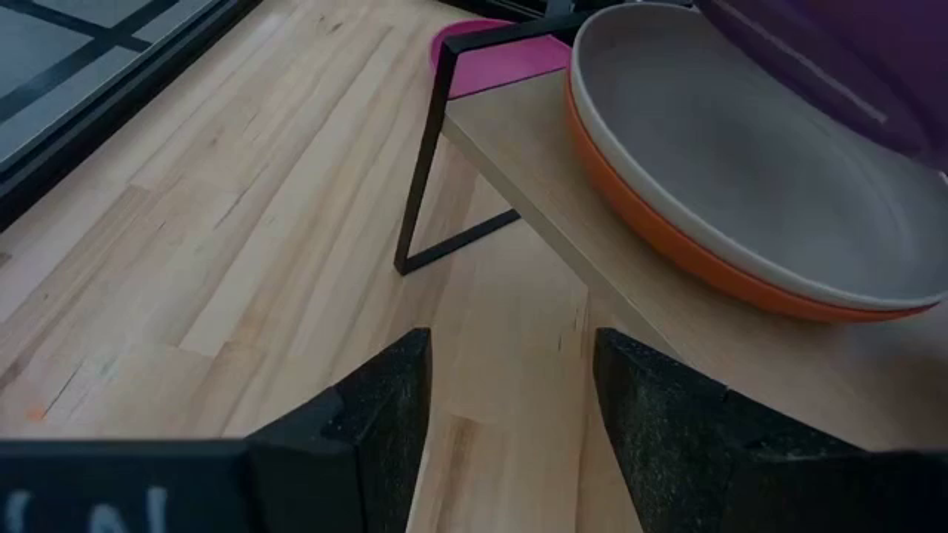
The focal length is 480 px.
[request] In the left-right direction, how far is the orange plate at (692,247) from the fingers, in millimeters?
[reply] right: 69
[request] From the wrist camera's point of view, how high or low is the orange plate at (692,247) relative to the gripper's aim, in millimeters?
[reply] up: 3
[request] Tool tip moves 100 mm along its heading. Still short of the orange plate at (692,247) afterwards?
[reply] no
